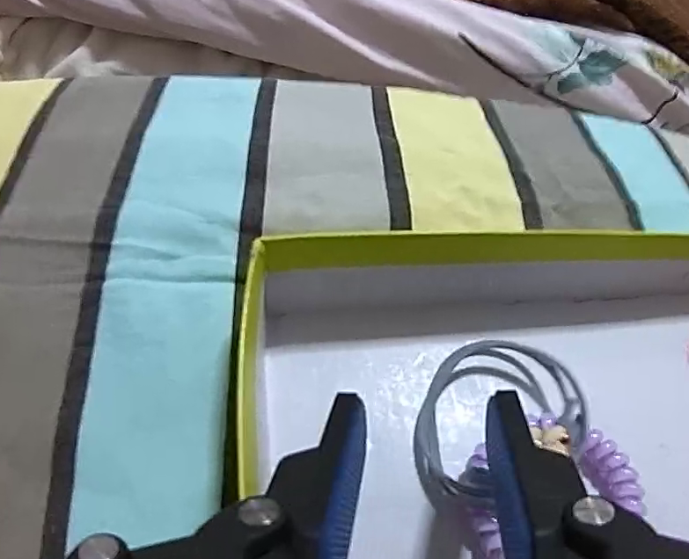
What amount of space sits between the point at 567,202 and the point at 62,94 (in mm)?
231

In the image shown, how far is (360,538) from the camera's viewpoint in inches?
4.99

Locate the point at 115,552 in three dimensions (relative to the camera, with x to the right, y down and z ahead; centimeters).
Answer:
(-3.7, 4.2, 7.1)

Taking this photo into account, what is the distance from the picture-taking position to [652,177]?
226mm

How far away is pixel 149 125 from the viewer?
0.210 metres

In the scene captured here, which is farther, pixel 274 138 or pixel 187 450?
pixel 274 138

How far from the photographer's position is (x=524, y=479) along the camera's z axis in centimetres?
8.7

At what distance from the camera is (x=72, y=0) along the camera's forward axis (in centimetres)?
36.5

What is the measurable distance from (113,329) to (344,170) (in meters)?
0.102

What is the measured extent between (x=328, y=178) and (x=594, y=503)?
5.93 inches

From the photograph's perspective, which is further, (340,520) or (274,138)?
(274,138)

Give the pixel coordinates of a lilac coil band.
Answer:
[610, 460]

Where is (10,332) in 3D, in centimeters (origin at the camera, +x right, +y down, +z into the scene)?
(-10.9, 1.7, 15.0)

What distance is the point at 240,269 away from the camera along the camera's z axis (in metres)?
0.173

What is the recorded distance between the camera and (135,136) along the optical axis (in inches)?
8.06

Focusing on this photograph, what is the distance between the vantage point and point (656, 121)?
15.49 inches

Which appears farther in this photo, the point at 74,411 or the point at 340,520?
the point at 74,411

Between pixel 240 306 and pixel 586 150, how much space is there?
0.173 metres
